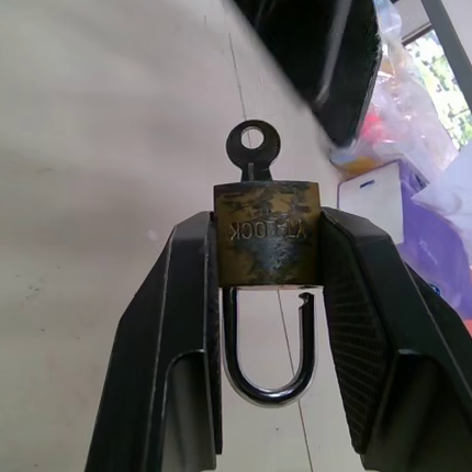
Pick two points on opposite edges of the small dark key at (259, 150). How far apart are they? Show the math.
Physical span: about 1.4 cm
Opposite edges: (226, 150), (279, 150)
Span in the image = 279 - 226 = 53 px
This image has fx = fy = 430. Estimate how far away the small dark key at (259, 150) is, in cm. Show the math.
Distance = focal length * physical span / span in the image = 430 * 1.4 / 53 = 11.4 cm
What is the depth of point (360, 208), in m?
0.382
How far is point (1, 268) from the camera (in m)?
0.158
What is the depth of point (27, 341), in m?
0.154
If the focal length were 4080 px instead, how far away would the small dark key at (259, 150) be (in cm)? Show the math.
Distance = focal length * physical span / span in the image = 4080 * 1.4 / 53 = 107.8 cm
